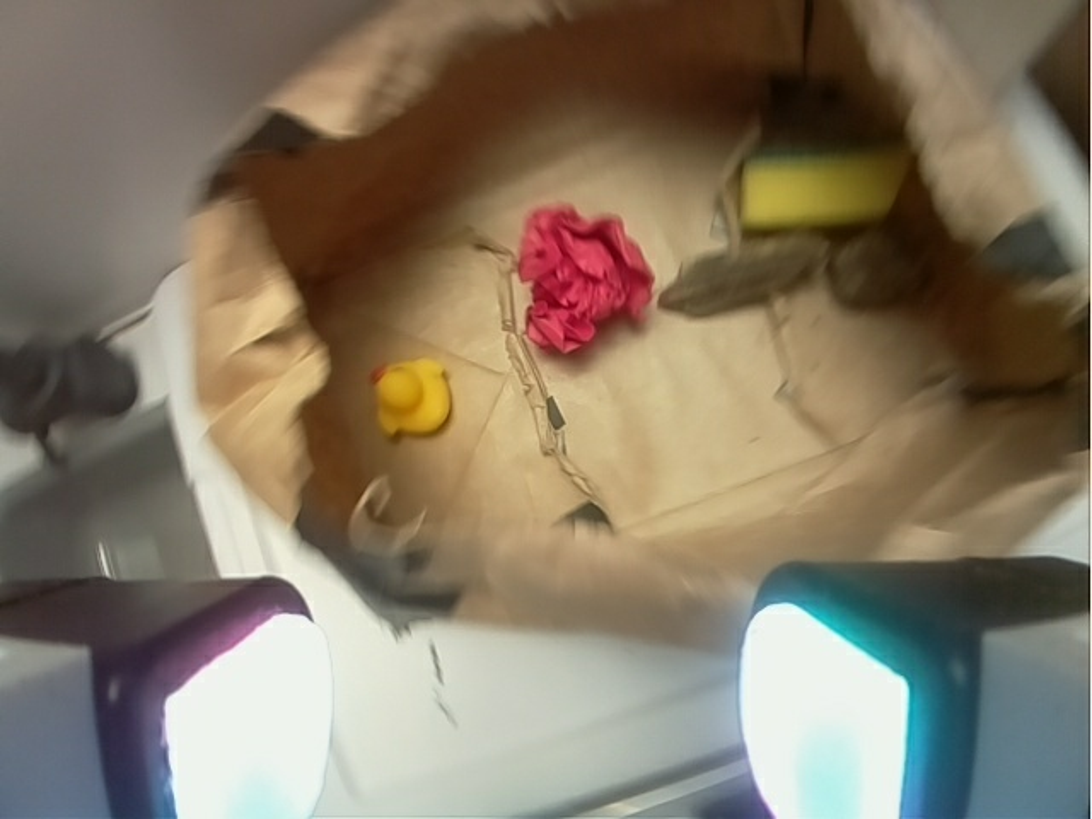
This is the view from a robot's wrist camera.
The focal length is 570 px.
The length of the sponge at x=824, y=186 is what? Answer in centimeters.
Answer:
About 6 cm, I think.
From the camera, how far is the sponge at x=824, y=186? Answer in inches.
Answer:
The depth is 8 in.
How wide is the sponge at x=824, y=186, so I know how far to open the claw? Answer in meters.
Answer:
Approximately 0.03 m.
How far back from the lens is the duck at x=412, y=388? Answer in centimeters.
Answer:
About 23 cm from the camera.
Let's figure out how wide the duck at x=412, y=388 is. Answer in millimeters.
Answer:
Approximately 32 mm.
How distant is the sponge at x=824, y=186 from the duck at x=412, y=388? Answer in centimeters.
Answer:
Estimated: 18 cm.
